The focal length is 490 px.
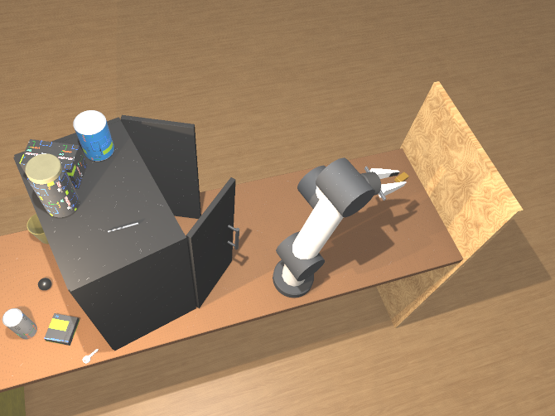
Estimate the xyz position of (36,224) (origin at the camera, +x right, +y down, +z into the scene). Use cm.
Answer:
(-78.9, 5.6, 157.1)

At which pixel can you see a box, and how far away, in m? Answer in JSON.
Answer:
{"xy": [61, 329], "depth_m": 1.432}

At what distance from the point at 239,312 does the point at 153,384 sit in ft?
2.88

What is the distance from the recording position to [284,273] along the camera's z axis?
1.54m

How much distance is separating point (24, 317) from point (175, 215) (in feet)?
1.85

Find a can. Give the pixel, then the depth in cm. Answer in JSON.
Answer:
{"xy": [19, 323], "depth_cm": 133.2}

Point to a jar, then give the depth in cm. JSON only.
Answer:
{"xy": [52, 185], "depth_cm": 99.2}

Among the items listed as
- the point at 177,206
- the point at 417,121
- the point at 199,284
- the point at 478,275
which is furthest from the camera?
the point at 478,275

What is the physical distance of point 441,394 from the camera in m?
2.27

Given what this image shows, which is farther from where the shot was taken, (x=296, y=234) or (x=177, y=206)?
(x=177, y=206)

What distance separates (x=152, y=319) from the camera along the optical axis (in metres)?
1.40

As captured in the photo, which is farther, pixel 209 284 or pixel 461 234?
pixel 461 234

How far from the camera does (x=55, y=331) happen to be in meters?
1.43

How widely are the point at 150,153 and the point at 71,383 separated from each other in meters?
1.30

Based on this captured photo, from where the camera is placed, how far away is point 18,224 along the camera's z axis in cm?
247.7

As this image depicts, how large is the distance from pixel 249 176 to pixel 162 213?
1.66m

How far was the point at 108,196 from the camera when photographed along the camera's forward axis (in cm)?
114.2

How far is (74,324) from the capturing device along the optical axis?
4.736 ft

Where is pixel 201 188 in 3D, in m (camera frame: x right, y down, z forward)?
(-0.424, -0.109, 2.700)

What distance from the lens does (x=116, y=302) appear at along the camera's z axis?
117.9 cm
